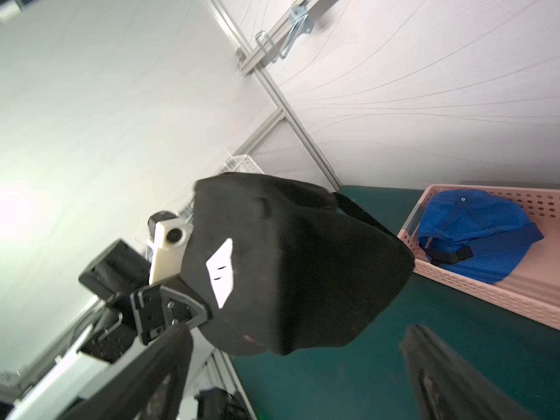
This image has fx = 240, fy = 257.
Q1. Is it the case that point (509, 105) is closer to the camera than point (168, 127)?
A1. Yep.

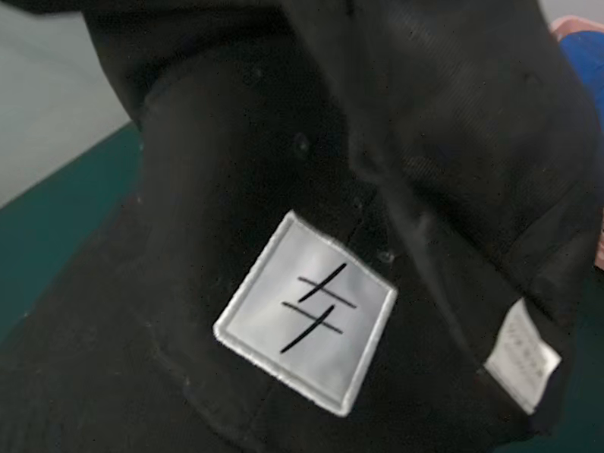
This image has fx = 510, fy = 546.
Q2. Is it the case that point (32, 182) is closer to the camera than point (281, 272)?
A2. Nope.

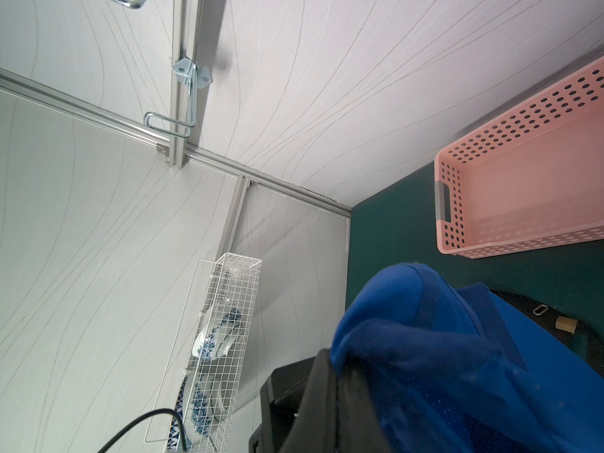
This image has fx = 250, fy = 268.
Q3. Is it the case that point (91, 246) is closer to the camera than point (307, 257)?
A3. Yep.

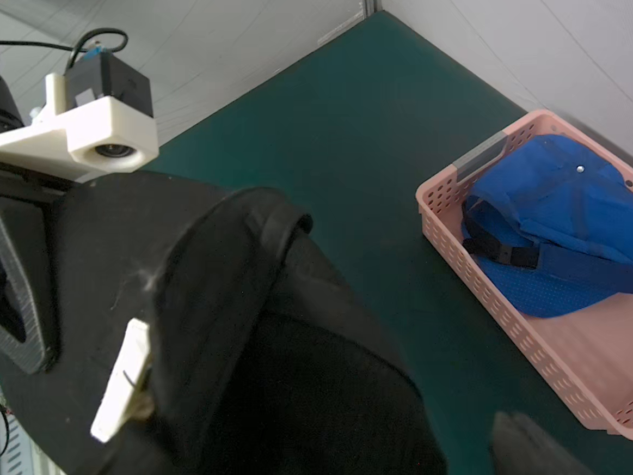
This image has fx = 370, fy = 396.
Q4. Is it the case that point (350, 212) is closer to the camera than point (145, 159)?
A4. Nope.

